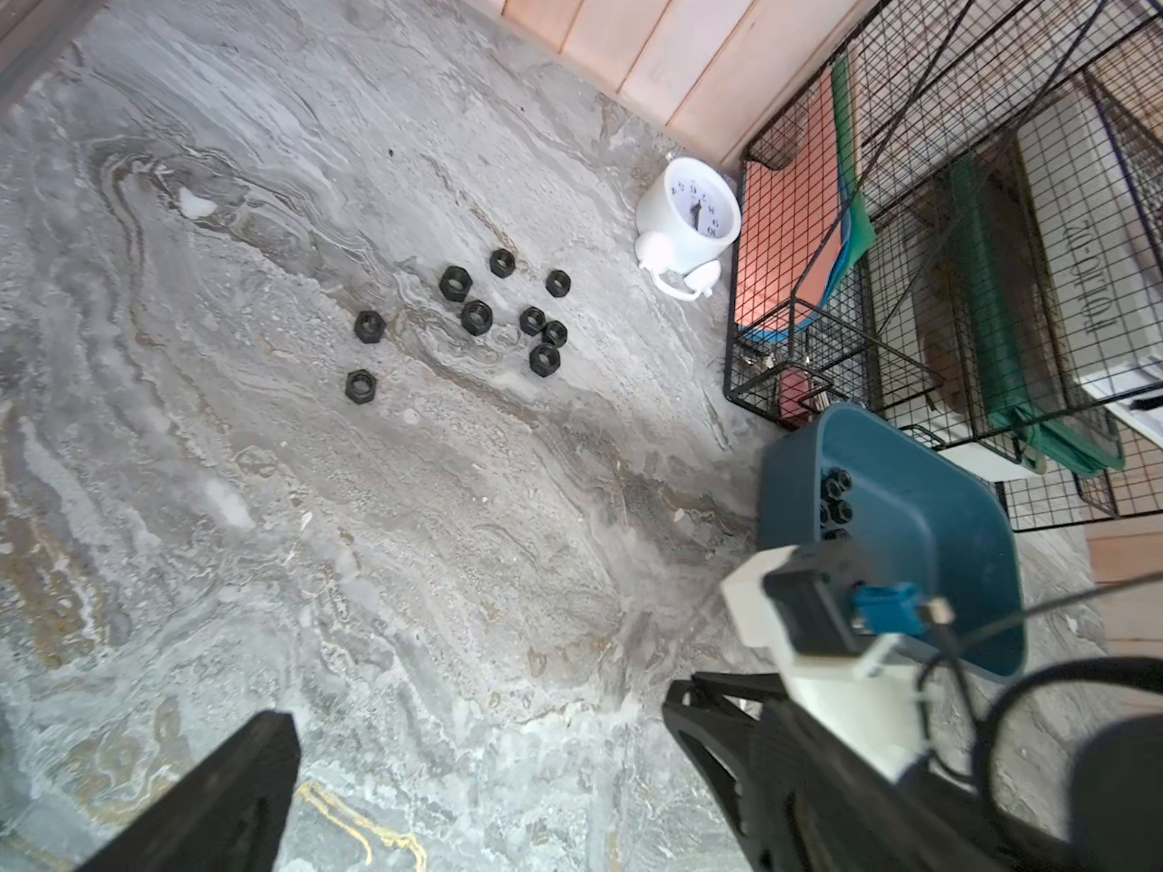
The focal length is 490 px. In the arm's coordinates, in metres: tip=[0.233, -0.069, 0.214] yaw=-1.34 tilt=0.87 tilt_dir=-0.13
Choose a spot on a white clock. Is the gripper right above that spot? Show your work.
White clock: pixel (690, 208)
Going straight down, the gripper lands at: (387, 657)
Offset right in the picture ≈ 0.231 m
Offset up in the picture ≈ 0.344 m
Picture right, in the arm's axes = (cos(yaw), sin(yaw)) = (cos(-1.34), sin(-1.34)) = (0.229, -0.973)
Picture up, in the arm's axes = (-sin(yaw), cos(yaw)) = (0.973, 0.229)
Move = offset right × picture right + offset up × picture up = 0.231 × (0.229, -0.973) + 0.344 × (0.973, 0.229) = (0.388, -0.146) m
New position = tip + move = (0.233, -0.069) + (0.388, -0.146) = (0.621, -0.215) m
Distance to move = √(0.388² + (-0.146)²) = 0.415 m
Lined up (within 0.02 m)? 0.415 ≥ 0.02, so no
